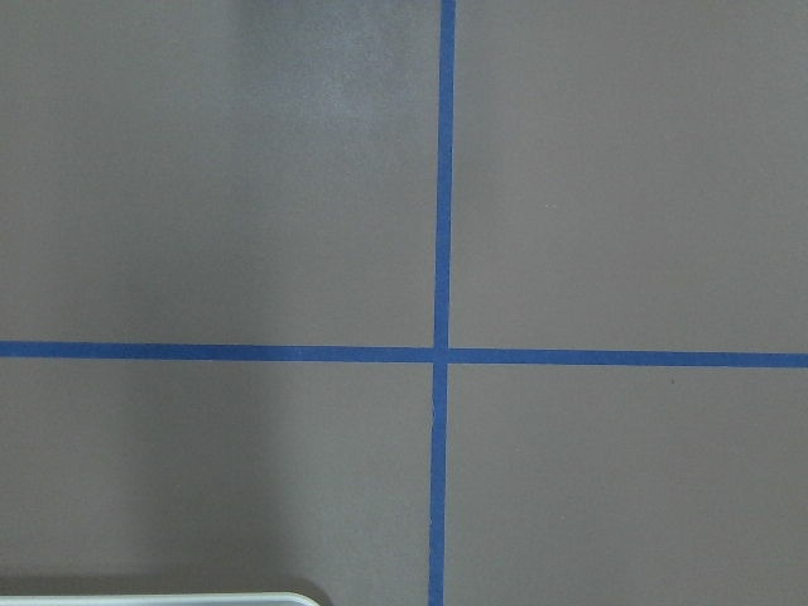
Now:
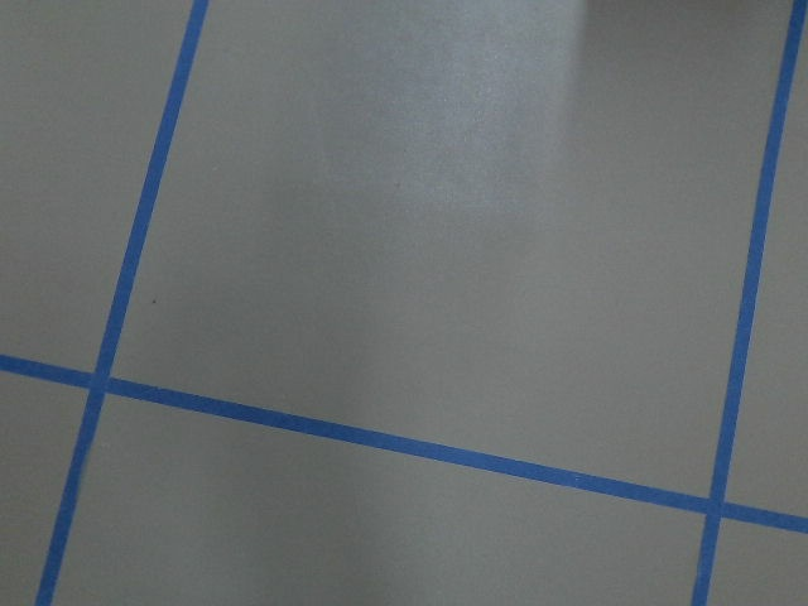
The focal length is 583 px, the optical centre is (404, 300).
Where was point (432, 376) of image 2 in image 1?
[138, 279]
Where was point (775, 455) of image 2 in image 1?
[492, 295]
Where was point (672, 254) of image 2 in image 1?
[362, 119]
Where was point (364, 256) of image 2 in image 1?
[46, 171]
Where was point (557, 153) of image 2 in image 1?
[230, 36]
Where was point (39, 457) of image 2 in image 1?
out of view
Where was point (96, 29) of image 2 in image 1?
out of view
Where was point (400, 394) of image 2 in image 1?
[108, 301]
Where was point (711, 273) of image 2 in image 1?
[404, 131]
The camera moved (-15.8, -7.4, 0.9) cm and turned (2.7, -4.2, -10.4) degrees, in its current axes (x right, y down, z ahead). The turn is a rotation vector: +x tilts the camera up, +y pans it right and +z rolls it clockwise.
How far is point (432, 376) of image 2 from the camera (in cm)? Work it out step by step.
Same point in image 1: (138, 279)
Lens distortion: small
Without the rotation = (138, 279) rotated by (-2.7, 4.2, 10.4) degrees = (194, 264)
Disparity in x = 194 - 432 = -238 px
Pixels from centre = 194 - 404 = -210 px
Depth = (focal length * move right - pixels from centre * move ahead) / disparity = (583 * (-15.8) - (-210) * 0.9) / (-238) = (-9211.4 - (-189)) / (-238) = -9022.4 / (-238) = 37.9 cm
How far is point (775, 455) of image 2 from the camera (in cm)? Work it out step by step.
Same point in image 1: (492, 295)
Lens distortion: small
Without the rotation = (492, 295) rotated by (-2.7, 4.2, 10.4) degrees = (533, 343)
Disparity in x = 533 - 775 = -242 px
Pixels from centre = 533 - 404 = 129 px
Depth = (focal length * move right - pixels from centre * move ahead) / disparity = (583 * (-15.8) - 129 * 0.9) / (-242) = (-9211.4 - 116.1) / (-242) = -9327.5 / (-242) = 38.5 cm
